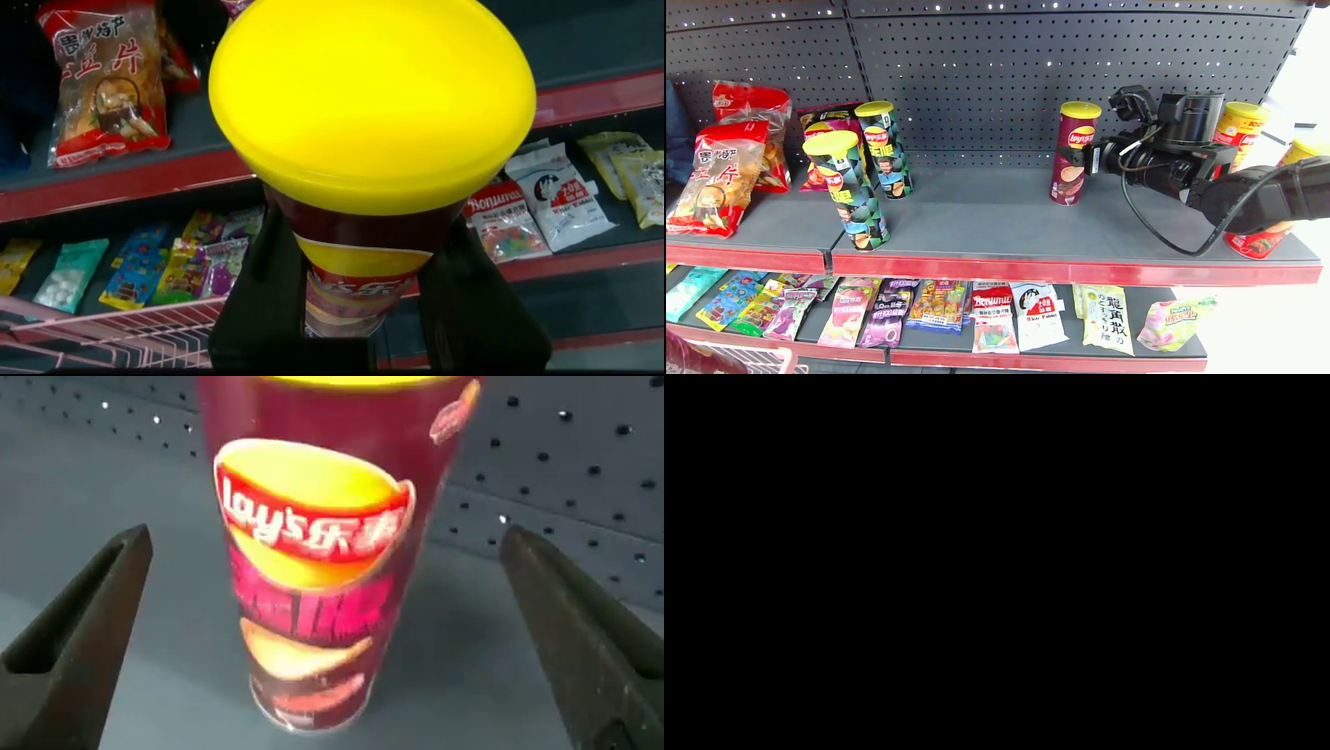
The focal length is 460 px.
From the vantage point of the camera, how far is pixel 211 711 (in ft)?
0.80

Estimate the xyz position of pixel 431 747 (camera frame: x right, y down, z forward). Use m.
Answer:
(0.051, 0.096, 0.242)

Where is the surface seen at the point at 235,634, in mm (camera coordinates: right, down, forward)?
(-58, 44, 273)

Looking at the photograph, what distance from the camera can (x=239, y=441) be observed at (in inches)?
3.58

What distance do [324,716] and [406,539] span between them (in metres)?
0.12

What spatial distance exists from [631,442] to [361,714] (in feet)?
0.64

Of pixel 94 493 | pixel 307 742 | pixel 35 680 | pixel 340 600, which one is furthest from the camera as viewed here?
pixel 94 493

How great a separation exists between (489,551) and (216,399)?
10.37 inches

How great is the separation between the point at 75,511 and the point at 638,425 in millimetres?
352

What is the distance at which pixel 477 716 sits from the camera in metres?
0.26

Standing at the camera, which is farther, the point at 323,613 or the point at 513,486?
the point at 513,486

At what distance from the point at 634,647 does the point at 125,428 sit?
37.2 cm

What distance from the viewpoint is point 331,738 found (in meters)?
0.24

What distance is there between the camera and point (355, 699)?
0.673 ft

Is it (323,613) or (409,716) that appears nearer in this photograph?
(323,613)

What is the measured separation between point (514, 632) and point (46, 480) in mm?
357

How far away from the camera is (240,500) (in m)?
0.10

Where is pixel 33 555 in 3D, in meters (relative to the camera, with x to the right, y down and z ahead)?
(-0.204, -0.005, 0.296)

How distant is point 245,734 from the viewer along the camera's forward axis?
23.7 cm

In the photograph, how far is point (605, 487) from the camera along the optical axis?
0.27 metres

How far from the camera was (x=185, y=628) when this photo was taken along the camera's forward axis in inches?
10.73

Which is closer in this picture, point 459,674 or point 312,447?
point 312,447

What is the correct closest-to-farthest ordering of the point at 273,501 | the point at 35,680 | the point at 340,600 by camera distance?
the point at 35,680
the point at 273,501
the point at 340,600
